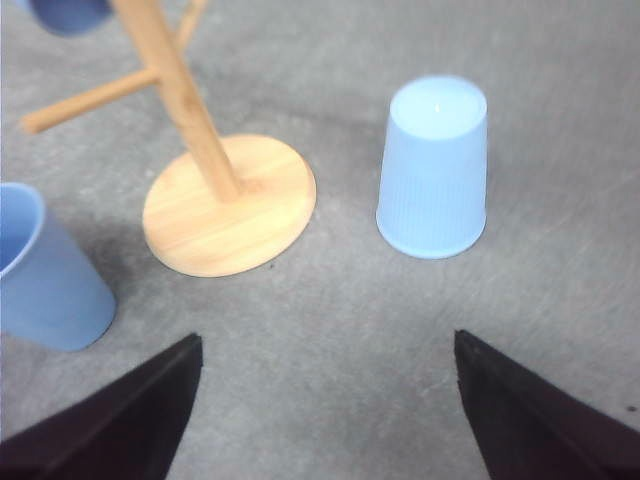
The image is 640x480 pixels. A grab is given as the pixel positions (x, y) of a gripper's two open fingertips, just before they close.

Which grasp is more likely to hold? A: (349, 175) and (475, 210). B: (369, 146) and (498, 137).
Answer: B

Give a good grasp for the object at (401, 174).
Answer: [[369, 151], [502, 154]]

